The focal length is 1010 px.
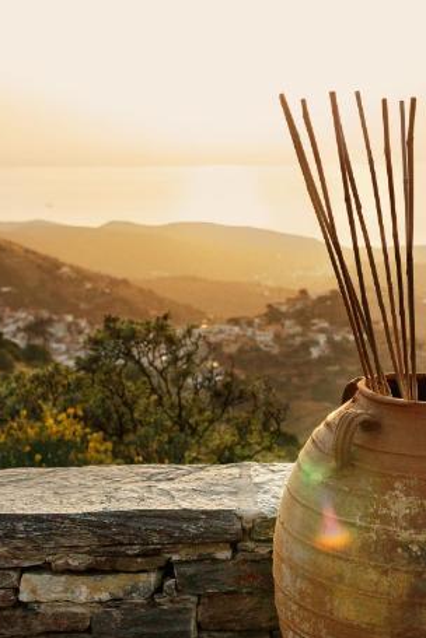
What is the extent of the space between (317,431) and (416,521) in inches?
12.9

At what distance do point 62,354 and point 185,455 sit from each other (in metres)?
2.52

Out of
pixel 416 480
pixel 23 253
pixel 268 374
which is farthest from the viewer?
pixel 23 253

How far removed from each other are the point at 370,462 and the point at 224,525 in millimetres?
578

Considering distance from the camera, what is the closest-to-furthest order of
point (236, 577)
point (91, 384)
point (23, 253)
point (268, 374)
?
point (236, 577), point (91, 384), point (268, 374), point (23, 253)

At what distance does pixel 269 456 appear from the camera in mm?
4708

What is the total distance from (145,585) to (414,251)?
1.06m

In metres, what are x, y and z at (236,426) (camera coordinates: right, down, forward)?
(0.12, 0.55, 5.28)

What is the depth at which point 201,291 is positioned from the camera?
8946 mm

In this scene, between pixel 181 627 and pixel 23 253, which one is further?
pixel 23 253

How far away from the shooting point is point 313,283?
6314mm

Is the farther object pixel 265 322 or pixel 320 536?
pixel 265 322

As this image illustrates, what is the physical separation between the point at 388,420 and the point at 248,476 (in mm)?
845

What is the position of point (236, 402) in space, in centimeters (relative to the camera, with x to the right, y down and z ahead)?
(13, 44, 544)

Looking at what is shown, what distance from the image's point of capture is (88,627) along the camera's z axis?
8.30 feet

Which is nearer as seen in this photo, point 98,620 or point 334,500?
point 334,500

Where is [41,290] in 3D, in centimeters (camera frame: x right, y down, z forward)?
(-195, -33, 1158)

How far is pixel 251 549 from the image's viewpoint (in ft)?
8.17

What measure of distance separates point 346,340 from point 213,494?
3.93m

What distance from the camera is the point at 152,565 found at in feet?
8.18

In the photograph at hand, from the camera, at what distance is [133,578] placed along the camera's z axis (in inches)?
98.5

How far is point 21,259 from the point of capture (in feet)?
41.6

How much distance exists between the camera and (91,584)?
2510 millimetres
